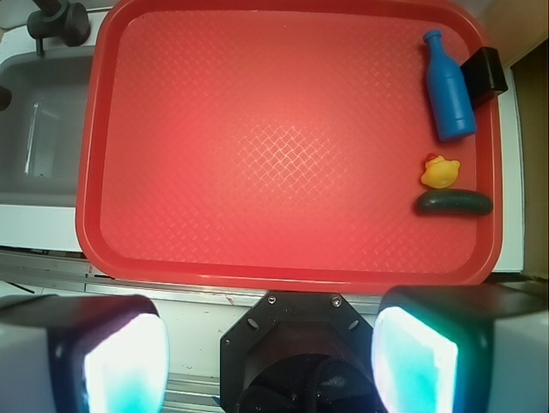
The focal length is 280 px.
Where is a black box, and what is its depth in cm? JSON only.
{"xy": [484, 74], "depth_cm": 23.7}
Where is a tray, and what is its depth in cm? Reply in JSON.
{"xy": [95, 130], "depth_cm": 28.0}
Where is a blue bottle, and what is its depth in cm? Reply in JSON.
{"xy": [449, 87], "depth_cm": 25.4}
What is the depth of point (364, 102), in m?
0.28
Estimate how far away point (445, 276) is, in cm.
26.8
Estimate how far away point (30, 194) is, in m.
0.30
